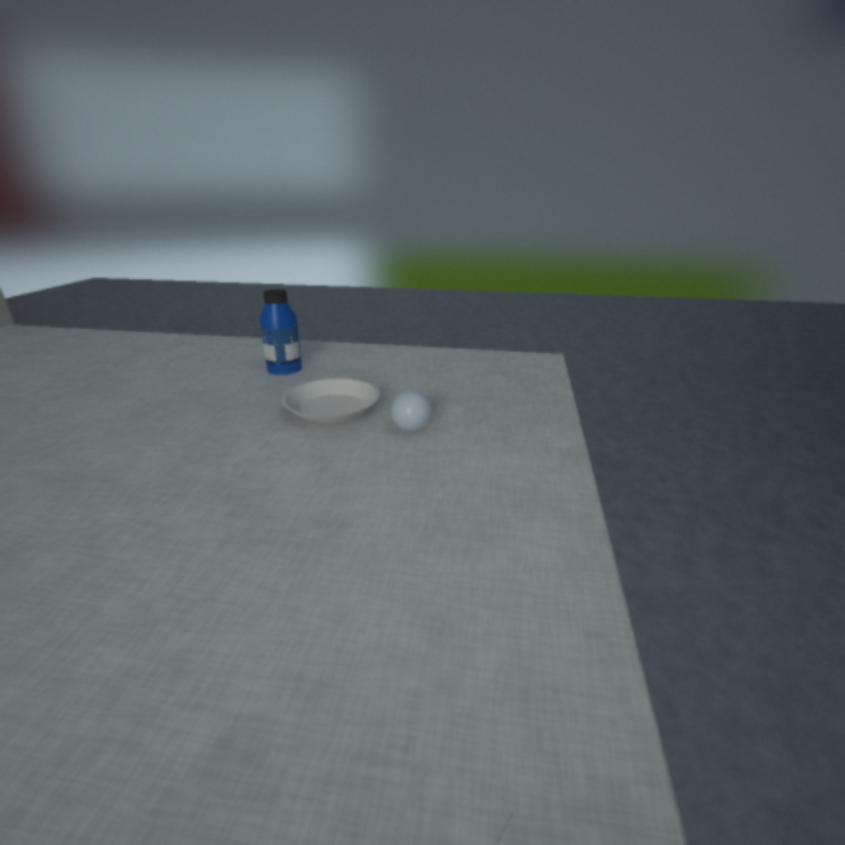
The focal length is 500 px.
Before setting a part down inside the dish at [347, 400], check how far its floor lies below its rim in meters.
0.014
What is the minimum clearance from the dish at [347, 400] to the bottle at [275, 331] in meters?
0.083
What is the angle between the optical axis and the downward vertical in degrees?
64
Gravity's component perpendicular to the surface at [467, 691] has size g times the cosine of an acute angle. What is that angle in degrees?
0
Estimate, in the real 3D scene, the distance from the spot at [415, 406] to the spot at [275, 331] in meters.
0.260
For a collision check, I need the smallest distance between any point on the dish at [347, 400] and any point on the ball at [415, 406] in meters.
0.029
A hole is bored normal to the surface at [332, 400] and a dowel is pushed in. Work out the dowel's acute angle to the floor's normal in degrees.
2
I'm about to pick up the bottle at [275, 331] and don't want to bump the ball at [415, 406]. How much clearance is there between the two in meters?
0.216
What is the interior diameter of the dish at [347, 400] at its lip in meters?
0.104
